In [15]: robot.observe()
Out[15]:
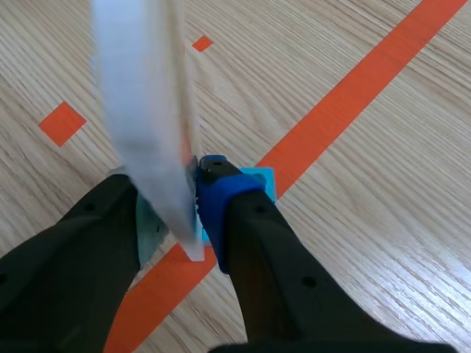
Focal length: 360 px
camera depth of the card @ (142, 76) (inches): 2.4
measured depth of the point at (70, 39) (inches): 8.5
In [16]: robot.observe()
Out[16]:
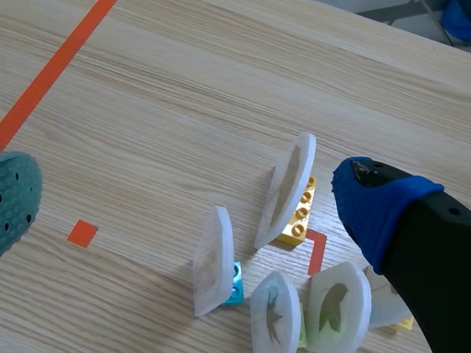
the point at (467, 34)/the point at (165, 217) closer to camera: point at (165, 217)
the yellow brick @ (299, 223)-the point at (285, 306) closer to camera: point at (285, 306)
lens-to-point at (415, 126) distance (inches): 16.6
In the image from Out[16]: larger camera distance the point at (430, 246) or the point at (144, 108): point at (144, 108)
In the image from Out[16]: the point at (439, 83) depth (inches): 17.9
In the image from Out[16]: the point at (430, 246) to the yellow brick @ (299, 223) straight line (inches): 9.7
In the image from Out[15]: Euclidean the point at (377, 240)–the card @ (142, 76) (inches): 5.9
